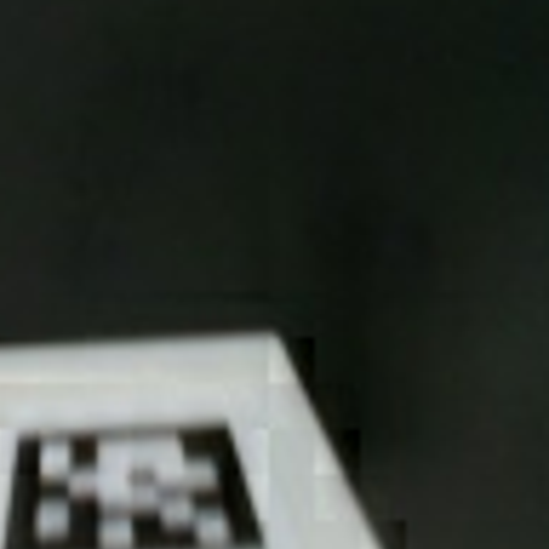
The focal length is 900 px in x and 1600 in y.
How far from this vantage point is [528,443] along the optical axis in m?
0.115

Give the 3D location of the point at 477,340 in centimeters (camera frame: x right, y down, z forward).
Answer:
(2.4, 0.4, 11.1)

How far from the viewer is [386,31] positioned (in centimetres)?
10.3

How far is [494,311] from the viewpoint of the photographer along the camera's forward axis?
0.364 ft

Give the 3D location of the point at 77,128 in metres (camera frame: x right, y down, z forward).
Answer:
(-0.022, -0.009, 0.098)

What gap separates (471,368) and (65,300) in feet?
0.158

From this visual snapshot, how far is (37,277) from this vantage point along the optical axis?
0.326ft

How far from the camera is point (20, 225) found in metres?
0.098

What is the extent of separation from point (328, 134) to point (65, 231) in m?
0.030

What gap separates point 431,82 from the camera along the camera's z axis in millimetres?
105

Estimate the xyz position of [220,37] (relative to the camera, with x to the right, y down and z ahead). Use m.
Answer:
(-0.006, -0.015, 0.099)

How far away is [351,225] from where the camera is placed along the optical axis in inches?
4.16

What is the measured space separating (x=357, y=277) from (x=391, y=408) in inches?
0.41

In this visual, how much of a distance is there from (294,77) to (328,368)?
0.065ft

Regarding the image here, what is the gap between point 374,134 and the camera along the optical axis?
0.104 m

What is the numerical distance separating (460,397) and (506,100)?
0.80 inches

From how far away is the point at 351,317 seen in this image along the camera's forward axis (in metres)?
0.107

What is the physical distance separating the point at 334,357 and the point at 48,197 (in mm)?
35
